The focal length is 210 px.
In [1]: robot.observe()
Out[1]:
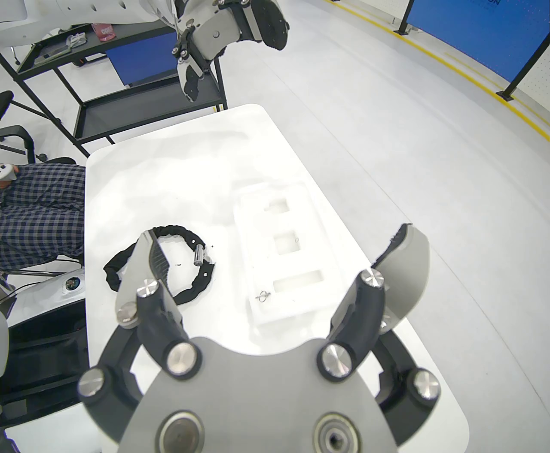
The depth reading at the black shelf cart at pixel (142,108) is one hundred seven centimetres.
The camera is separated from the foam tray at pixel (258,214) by forty-eight centimetres.
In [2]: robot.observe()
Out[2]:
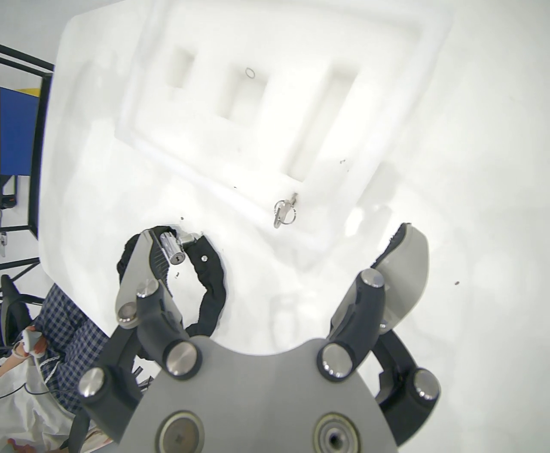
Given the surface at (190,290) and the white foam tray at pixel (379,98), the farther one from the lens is the surface at (190,290).
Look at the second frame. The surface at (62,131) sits forty centimetres from the camera.
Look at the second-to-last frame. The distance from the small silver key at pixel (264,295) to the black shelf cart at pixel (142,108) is one hundred nineteen centimetres.
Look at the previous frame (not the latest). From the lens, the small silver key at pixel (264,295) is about forty-three centimetres away.
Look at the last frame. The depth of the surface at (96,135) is thirty-five centimetres.
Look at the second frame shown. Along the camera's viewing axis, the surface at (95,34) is thirty-four centimetres out.
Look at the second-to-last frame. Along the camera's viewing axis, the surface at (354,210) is one hundred twenty-five centimetres out.
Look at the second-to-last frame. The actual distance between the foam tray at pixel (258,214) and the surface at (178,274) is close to twenty-two centimetres.
